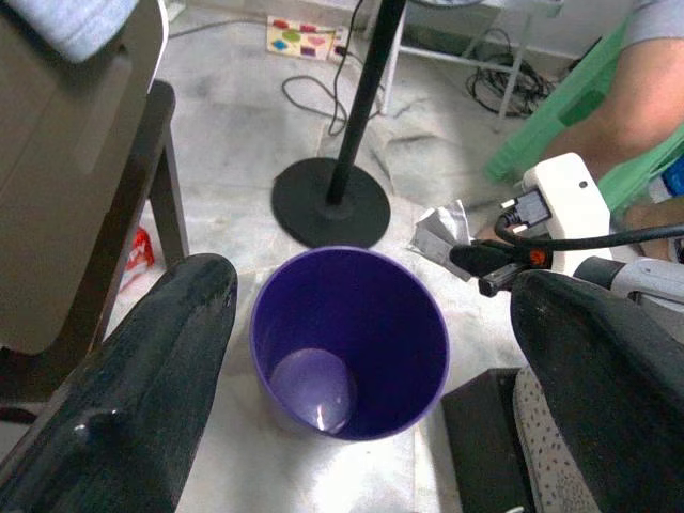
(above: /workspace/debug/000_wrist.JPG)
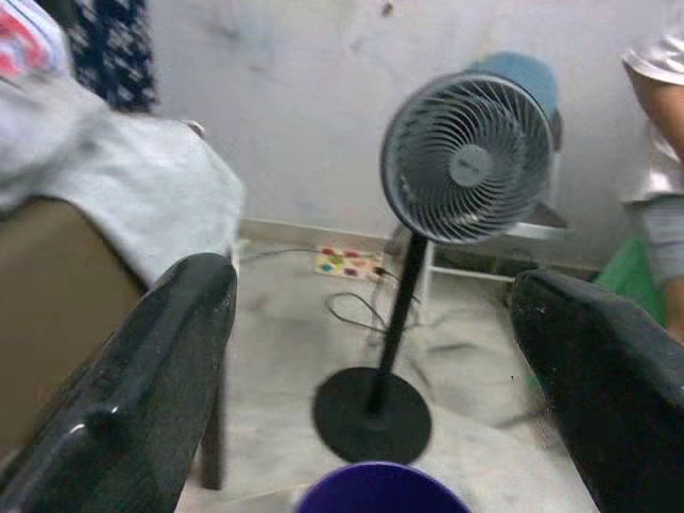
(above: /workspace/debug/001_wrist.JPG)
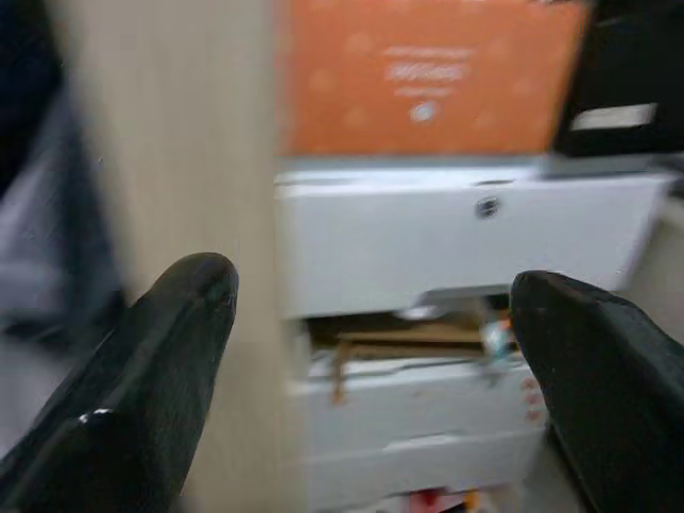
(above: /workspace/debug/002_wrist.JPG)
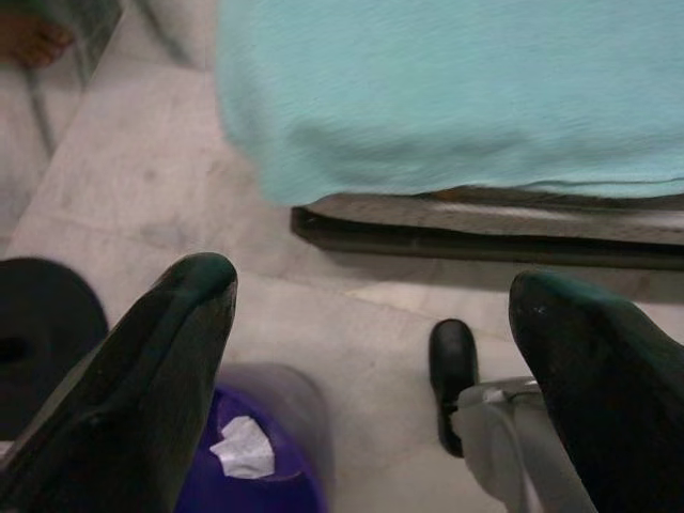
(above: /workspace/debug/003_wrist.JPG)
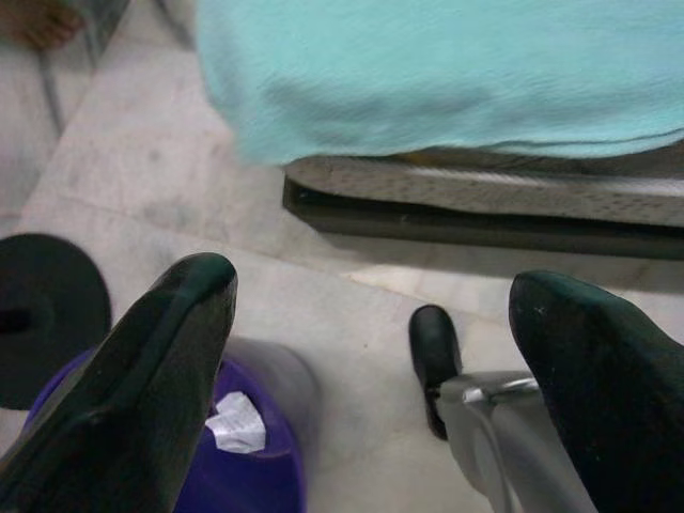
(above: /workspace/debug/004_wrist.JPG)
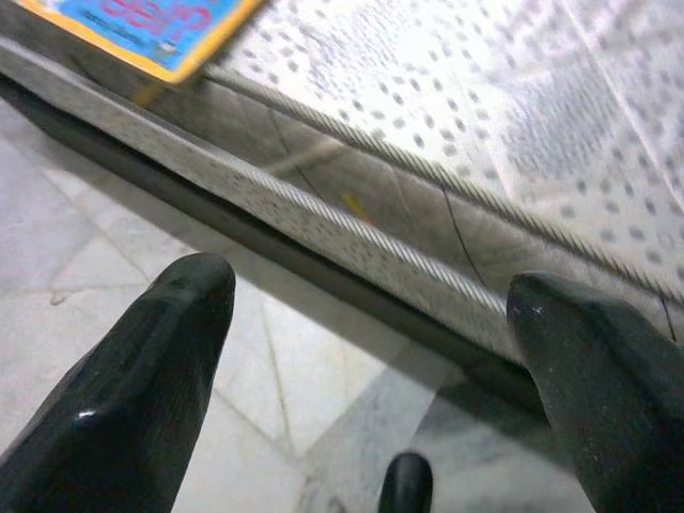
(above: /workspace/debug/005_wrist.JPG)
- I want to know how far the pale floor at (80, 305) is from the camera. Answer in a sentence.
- The distance between the lens and the pale floor at (80, 305) is 74.2cm.
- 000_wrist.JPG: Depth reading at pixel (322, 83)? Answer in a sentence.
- Seen from the camera, pixel (322, 83) lies at a depth of 130.7cm.
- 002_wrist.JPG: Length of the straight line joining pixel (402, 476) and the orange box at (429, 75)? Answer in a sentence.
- Measured point to point, pixel (402, 476) and the orange box at (429, 75) are 65.5cm apart.
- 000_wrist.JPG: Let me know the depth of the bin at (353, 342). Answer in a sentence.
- From where the picture was taken, the bin at (353, 342) is about 82.2cm away.
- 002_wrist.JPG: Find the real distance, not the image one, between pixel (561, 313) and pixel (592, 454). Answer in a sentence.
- The straight-line distance between pixel (561, 313) and pixel (592, 454) is 2.4cm.
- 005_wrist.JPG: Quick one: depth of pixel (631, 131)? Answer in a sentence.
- Pixel (631, 131) has a depth from the camera of 30.5cm.
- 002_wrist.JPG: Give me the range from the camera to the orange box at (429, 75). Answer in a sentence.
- In camera coordinates, the orange box at (429, 75) has a depth of 41.0cm.
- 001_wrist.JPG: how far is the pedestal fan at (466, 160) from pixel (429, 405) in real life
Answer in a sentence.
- Measured in 3D, the distance from pixel (429, 405) to the pedestal fan at (466, 160) is 71.3cm.
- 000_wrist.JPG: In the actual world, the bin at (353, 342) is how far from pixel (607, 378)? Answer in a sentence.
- In the real scene, the bin at (353, 342) and pixel (607, 378) are separated by 76.6cm, point to point.
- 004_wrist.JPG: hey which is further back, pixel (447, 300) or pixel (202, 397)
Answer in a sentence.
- For pixel (447, 300) versus pixel (202, 397), the deeper object is pixel (447, 300).
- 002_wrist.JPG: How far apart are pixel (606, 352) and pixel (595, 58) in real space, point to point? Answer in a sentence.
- The straight-line distance between pixel (606, 352) and pixel (595, 58) is 45.0cm.
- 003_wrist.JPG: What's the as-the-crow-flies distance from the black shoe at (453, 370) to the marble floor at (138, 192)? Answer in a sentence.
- The actual distance between the black shoe at (453, 370) and the marble floor at (138, 192) is close to 57.4cm.
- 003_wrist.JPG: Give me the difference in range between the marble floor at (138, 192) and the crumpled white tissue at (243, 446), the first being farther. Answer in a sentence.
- Behind the crumpled white tissue at (243, 446), at a greater camera distance, sits the marble floor at (138, 192), by 10.9cm.
